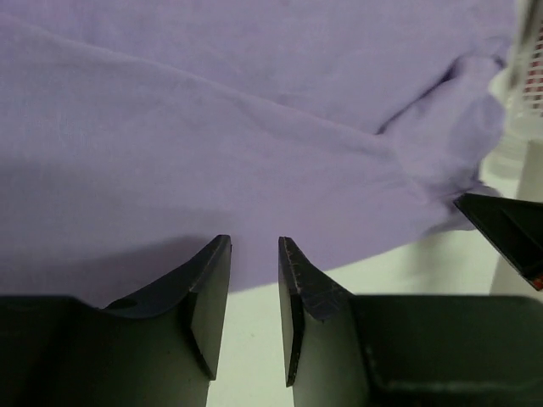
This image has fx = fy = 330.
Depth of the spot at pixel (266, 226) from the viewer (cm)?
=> Roughly 20.1 cm.
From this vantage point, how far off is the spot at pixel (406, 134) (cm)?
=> Roughly 27.8 cm.
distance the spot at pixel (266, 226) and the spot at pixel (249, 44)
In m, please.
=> Roughly 0.100 m.
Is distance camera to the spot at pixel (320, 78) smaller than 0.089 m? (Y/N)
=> N.
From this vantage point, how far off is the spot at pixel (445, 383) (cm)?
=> Roughly 2.9 cm.
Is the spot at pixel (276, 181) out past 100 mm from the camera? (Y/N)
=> Y.
